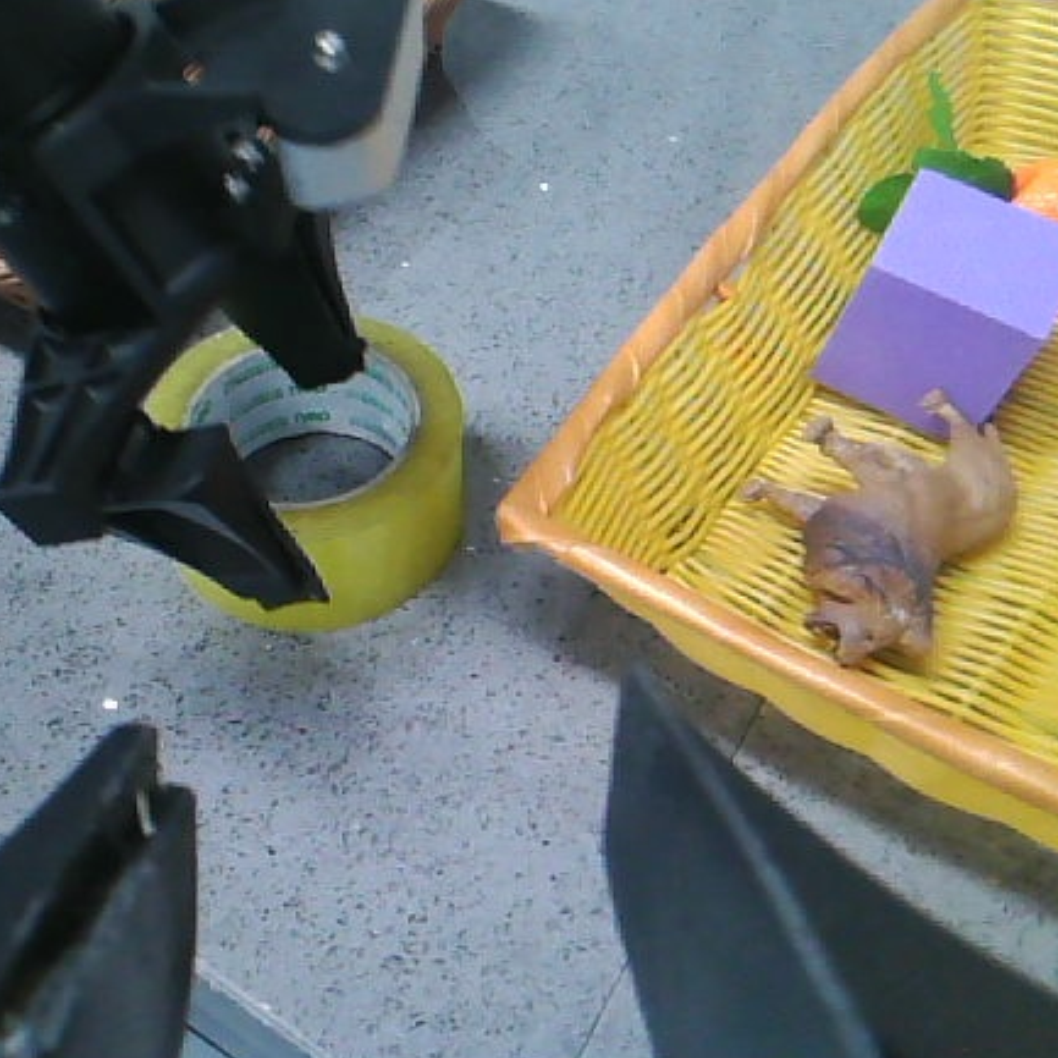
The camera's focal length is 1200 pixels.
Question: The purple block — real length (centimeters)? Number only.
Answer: 8.1

